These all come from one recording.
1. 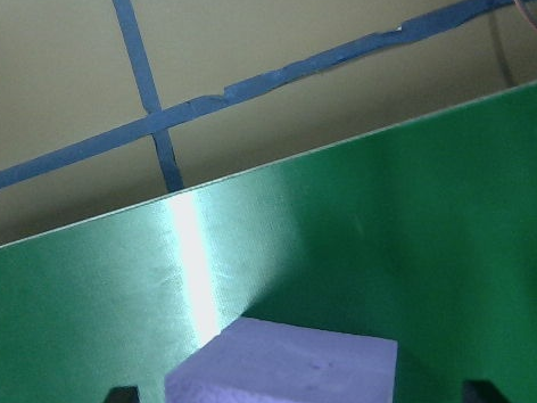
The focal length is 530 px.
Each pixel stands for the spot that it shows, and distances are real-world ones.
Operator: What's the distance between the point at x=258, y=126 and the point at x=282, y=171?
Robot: Straight line: 91 mm.
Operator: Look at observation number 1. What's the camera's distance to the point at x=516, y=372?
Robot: Roughly 176 mm.
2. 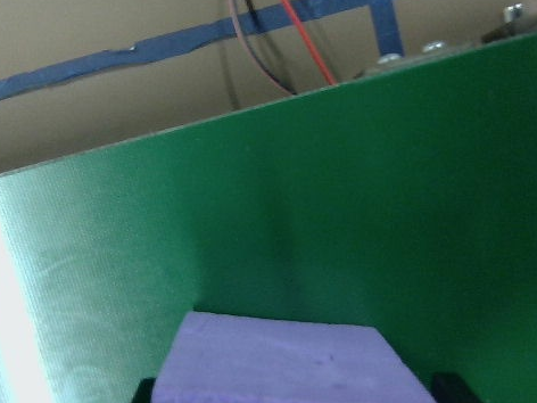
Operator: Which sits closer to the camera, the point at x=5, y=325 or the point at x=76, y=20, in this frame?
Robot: It's the point at x=5, y=325.
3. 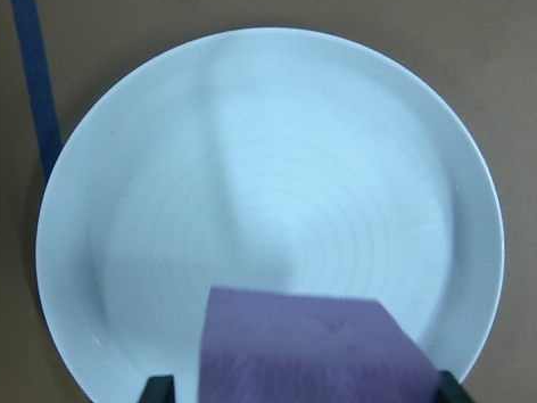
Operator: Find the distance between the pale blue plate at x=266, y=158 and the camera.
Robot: Its depth is about 227 mm.
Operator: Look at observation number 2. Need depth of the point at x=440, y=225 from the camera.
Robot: 151 mm or so.
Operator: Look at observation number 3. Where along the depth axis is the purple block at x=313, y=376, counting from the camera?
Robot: Estimated at 138 mm.
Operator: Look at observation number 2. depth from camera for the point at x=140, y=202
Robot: Somewhere near 150 mm.
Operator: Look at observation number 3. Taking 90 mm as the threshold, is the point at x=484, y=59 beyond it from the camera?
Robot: yes
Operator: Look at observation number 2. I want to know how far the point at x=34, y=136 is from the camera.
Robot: I'd estimate 231 mm.
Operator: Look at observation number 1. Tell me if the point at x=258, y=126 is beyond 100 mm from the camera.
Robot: yes
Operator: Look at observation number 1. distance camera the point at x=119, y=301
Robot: Around 208 mm.
